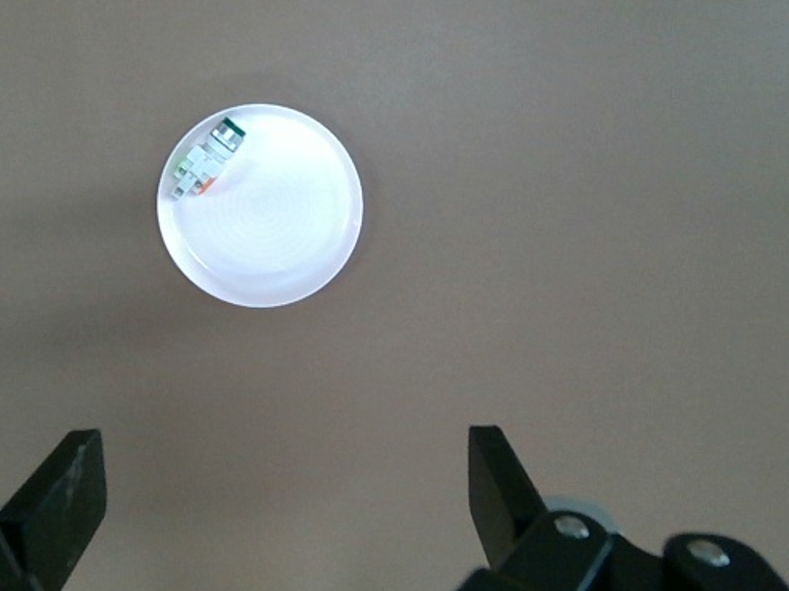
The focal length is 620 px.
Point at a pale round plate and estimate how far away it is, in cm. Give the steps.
Pixel: (264, 239)
Edge pixels: (188, 133), (332, 277)
Apparent size = √((332 − 188)² + (277 − 133)²) = 204 px
Real size ≈ 18.3 cm
Depth = focal length × real size / apparent size = 620 × 18.3 / 204 = 55.6 cm
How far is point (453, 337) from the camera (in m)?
0.60
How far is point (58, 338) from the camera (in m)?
0.58
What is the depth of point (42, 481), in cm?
12.4
